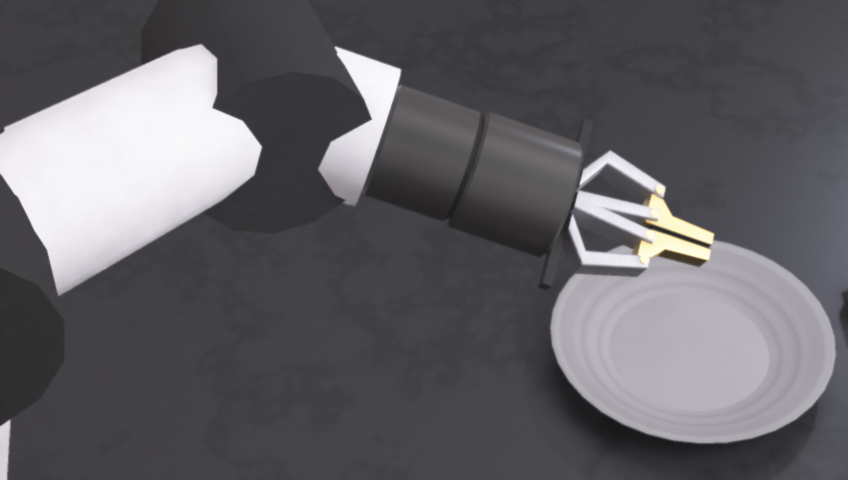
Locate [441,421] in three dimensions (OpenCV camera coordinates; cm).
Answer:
(1.3, 13.3, 98.4)

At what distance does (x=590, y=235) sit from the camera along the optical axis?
1123 mm

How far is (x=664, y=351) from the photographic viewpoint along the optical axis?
1.020 meters

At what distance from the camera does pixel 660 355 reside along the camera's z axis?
1.017 metres

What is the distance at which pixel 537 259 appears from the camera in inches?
43.49

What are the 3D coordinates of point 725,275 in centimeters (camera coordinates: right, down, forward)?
(23.8, 2.8, 106.5)

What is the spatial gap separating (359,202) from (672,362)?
0.313 m

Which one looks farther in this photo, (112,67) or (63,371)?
(112,67)

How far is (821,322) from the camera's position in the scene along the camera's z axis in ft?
3.316

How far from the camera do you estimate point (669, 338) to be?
1030 millimetres

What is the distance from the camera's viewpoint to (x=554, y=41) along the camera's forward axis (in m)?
1.329

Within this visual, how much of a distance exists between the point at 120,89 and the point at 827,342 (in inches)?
23.08

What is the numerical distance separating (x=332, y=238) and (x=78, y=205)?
550 millimetres

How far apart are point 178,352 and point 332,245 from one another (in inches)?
6.41

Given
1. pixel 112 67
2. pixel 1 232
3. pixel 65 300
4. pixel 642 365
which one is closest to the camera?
pixel 1 232

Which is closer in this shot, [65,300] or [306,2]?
[306,2]

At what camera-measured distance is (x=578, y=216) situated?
0.741 meters
